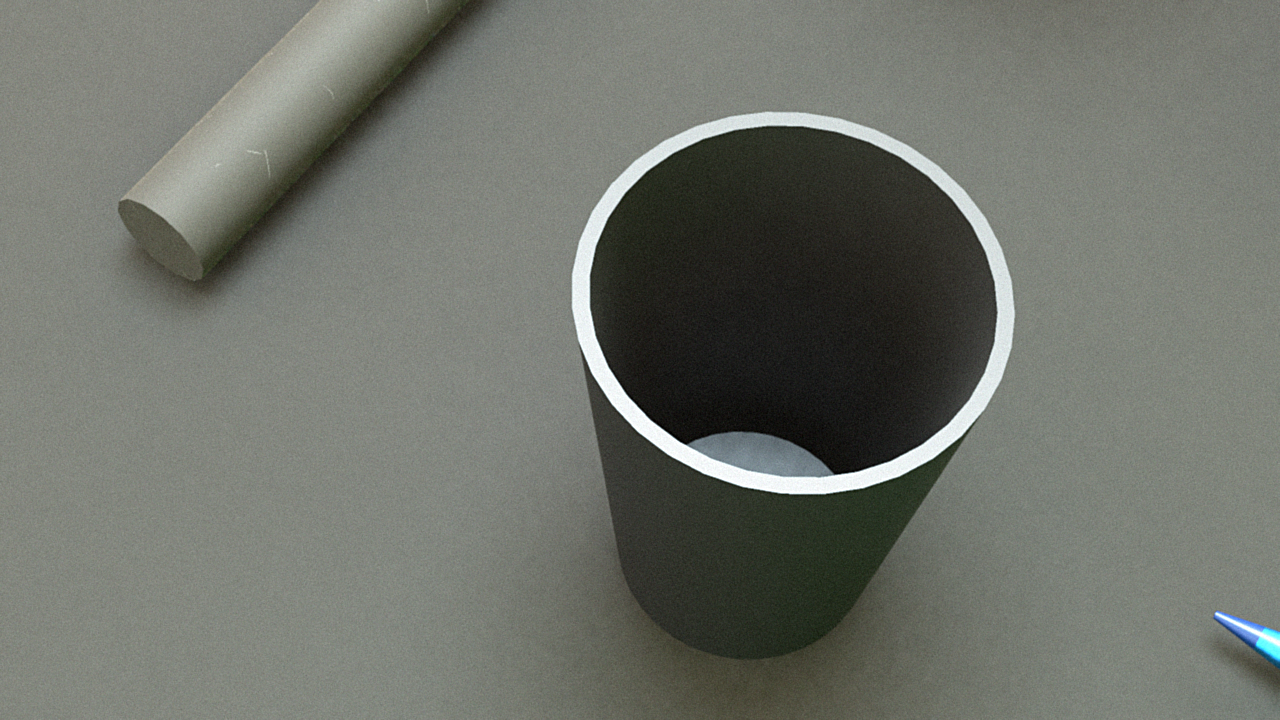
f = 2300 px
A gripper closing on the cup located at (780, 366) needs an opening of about 7.6 cm.
